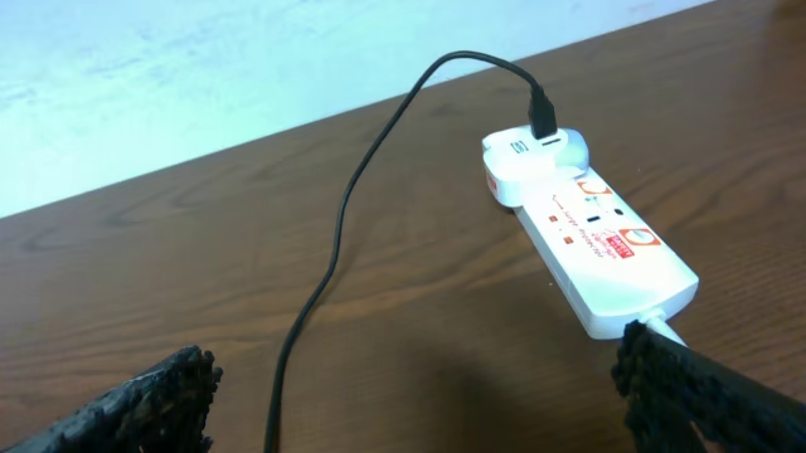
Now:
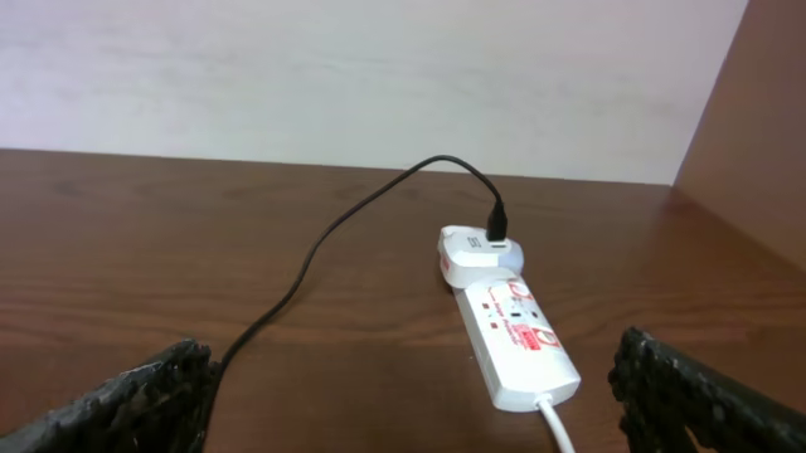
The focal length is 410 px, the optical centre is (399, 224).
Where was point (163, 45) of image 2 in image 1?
[136, 46]
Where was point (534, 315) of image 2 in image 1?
[618, 212]
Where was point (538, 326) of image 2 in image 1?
[626, 225]
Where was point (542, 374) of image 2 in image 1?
[643, 286]
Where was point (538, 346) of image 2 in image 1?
[631, 251]
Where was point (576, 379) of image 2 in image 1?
[692, 280]
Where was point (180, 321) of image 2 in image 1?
[235, 325]
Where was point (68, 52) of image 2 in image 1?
[59, 88]
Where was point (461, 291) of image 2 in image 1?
[520, 208]
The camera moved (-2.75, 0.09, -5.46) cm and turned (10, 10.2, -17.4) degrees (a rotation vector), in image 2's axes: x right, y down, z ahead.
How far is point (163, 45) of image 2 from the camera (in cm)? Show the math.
Same point in image 1: (136, 46)
Lens distortion: small
Without the rotation = (136, 46) rotated by (-10, -10.2, 17.4) degrees = (109, 26)
Disparity in x = 109 − 163 = -54 px
Pixels from centre = 109 − 399 = -290 px
Depth = (focal length × move right − pixels from centre × move ahead) ÷ disparity = (410 × (-2.75) − (-290) × (-5.46)) ÷ (-54) = (-1127.5 − 1583.4) ÷ (-54) = -2710.9 ÷ (-54) = 50.2 cm
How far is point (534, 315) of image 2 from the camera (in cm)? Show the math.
Same point in image 1: (618, 212)
Lens distortion: small
Without the rotation = (618, 212) rotated by (-10, -10.2, 17.4) degrees = (520, 334)
Disparity in y = 334 − 315 = 19 px
Pixels from centre = 334 − 224 = 110 px
Depth = (focal length × move down − pixels from centre × move ahead) ÷ disparity = (410 × 0.09 − 110 × (-5.46)) ÷ 19 = (36.9 − (-600.6)) ÷ 19 = 637.5 ÷ 19 = 33.6 cm
